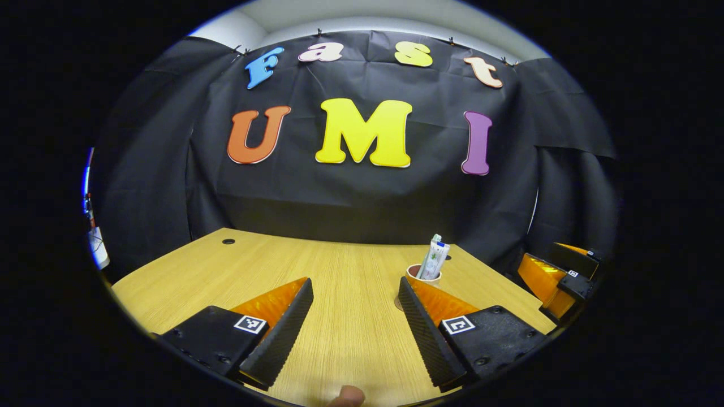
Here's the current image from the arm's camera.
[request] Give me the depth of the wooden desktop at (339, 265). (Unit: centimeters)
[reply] 52.7 centimeters
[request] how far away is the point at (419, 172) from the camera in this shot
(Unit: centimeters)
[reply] 65.8 centimeters
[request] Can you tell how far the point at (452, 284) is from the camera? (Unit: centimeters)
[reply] 42.8 centimeters
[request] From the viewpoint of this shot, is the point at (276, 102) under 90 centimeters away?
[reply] Yes
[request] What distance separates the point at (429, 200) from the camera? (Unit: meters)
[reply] 0.685 meters
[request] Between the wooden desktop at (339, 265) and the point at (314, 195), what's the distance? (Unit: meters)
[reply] 0.308 meters
